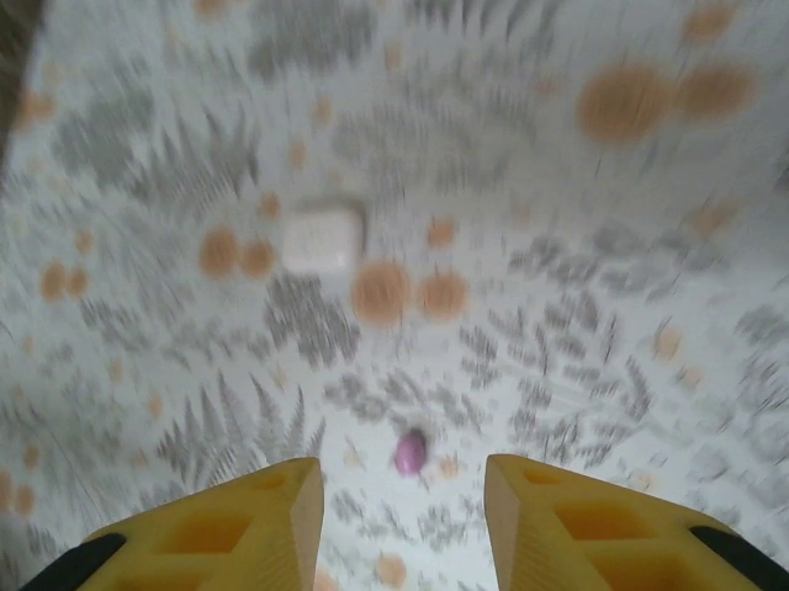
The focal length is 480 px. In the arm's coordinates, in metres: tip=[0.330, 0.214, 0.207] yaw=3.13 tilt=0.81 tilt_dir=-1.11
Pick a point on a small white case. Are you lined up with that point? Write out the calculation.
Small white case: at (324, 237)
Spot straight below the gripper: (550, 441)
Error right in the picture ≈ -0.121 m
Error up in the picture ≈ 0.126 m
Picture right, in the arm's axes = (cos(yaw), sin(yaw)) = (cos(3.13), sin(3.13)) = (-1.000, 0.012)
Picture up, in the arm's axes = (-sin(yaw), cos(yaw)) = (-0.012, -1.000)
Move = error right · picture right + error up · picture up = -0.121 · (-1.000, 0.012) + 0.126 · (-0.012, -1.000) = (0.119, -0.127) m
Goal = tip + move = (0.330, 0.214) + (0.119, -0.127) = (0.449, 0.087) m
Length of the move = √(0.119² + (-0.127)²) = 0.174 m
Lined up (within 0.02 m)? 0.174 ≥ 0.02, so no
